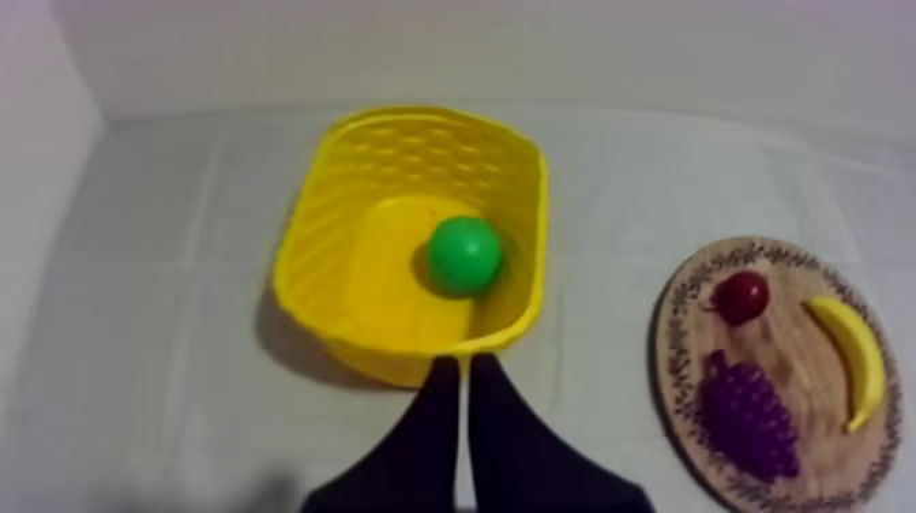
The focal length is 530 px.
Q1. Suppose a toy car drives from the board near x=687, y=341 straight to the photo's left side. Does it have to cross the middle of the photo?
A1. yes

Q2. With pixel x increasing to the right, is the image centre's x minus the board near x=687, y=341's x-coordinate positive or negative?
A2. negative

